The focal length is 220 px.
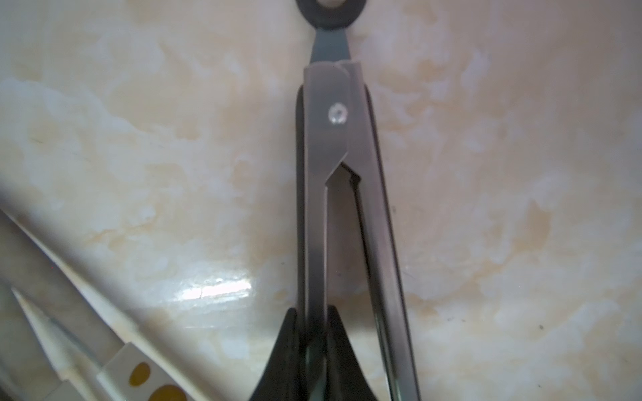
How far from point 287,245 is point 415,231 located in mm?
53

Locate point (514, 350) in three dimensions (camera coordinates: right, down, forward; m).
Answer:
(0.093, 0.068, 0.104)

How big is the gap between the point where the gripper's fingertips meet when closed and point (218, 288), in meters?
0.04

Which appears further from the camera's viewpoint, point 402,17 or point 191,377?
point 191,377

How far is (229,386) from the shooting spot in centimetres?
10.5

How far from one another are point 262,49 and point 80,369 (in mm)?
148

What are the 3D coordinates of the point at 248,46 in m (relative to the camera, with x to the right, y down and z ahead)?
(-0.023, -0.048, 0.079)

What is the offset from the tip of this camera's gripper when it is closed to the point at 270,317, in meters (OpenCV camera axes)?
(-0.019, 0.001, 0.004)

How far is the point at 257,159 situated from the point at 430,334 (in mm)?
104

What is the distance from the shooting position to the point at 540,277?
9.7 centimetres

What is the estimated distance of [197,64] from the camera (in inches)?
3.15

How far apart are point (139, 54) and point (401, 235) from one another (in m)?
0.12

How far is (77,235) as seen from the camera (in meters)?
0.09

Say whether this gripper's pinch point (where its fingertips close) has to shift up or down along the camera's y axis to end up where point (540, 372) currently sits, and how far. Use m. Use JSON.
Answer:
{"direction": "down", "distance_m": 0.028}

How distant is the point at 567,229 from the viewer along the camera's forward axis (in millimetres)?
93

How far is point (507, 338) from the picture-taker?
0.10 m

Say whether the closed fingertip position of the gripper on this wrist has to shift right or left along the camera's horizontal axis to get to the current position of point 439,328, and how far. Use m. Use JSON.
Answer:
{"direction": "right", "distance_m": 0.056}

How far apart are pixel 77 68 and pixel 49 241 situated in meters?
0.07

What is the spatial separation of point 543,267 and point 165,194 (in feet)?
0.52

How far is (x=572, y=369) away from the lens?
0.11m

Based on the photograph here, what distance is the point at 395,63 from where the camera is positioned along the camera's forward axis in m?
0.08

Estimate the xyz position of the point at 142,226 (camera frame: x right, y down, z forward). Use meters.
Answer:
(-0.069, 0.013, 0.091)

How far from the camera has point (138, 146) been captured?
0.09m

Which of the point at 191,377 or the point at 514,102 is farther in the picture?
the point at 191,377
